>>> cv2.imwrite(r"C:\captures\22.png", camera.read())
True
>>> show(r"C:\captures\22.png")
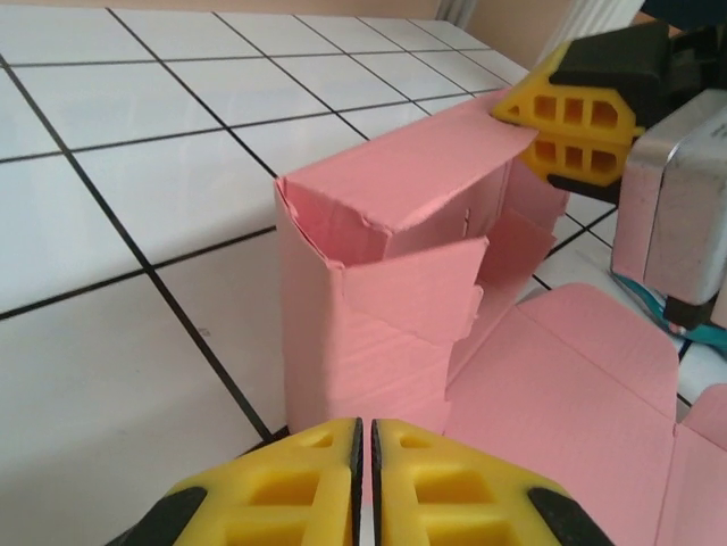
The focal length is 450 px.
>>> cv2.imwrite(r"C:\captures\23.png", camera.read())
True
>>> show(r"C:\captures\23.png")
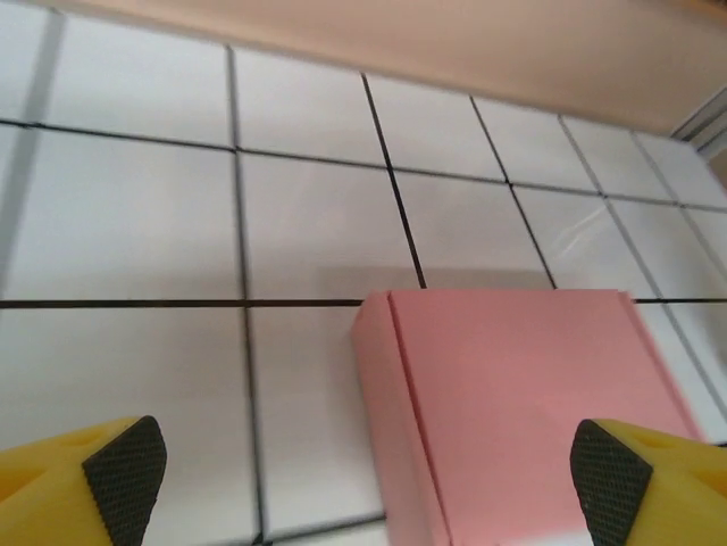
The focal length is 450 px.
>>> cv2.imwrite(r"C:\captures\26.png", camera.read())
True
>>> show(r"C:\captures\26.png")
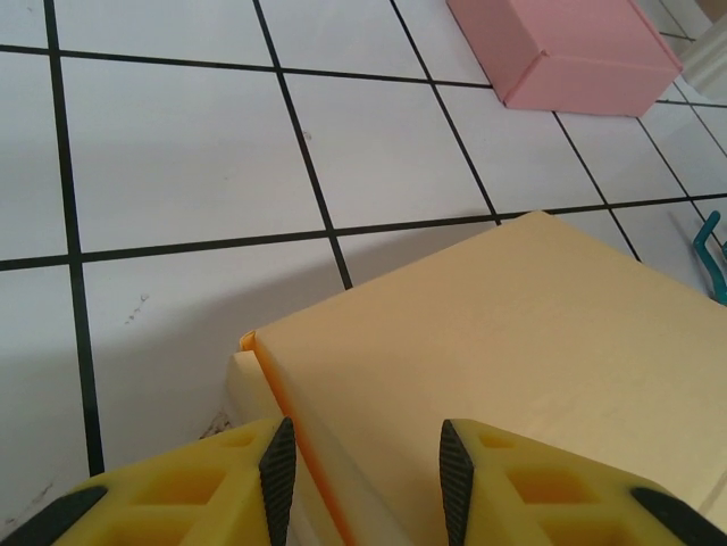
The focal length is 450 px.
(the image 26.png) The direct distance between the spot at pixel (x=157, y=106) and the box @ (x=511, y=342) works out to 17.7cm.
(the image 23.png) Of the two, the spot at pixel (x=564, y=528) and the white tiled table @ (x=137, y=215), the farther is the white tiled table @ (x=137, y=215).
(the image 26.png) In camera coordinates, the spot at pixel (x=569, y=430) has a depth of 12.0cm.
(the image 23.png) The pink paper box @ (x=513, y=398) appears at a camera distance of 18.7cm.
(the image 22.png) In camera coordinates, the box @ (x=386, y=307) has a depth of 10.9cm.
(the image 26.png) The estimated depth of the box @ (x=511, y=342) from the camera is 14.0cm.
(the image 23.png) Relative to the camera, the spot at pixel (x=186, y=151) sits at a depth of 24.8cm.
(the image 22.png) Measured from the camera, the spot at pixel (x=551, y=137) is 18.5cm away.
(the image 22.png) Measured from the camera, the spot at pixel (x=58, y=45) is 32.2cm away.
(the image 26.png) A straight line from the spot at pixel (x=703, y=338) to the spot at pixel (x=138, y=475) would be 17.8cm long.
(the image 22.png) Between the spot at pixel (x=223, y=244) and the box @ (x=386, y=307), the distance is 14.8cm.
